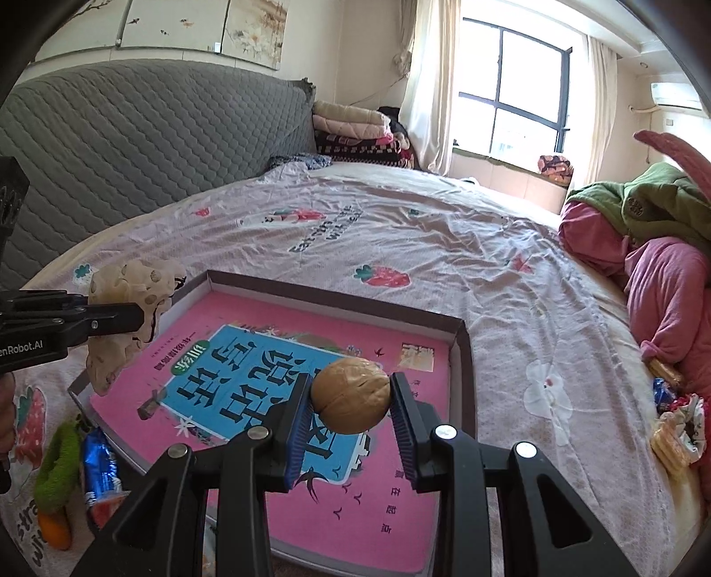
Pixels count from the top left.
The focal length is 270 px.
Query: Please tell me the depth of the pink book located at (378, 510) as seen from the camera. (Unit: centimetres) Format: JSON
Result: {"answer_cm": 12.8}
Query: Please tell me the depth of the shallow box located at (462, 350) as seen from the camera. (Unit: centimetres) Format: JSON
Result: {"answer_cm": 22.6}
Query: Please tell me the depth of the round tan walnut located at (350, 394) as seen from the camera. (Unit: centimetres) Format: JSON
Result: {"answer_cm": 10.0}
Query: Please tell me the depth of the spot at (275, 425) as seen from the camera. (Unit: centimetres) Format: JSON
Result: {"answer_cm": 8.6}
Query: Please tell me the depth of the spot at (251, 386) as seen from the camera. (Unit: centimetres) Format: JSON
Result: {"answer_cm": 20.2}
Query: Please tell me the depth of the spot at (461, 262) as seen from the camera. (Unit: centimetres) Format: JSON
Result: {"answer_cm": 42.5}
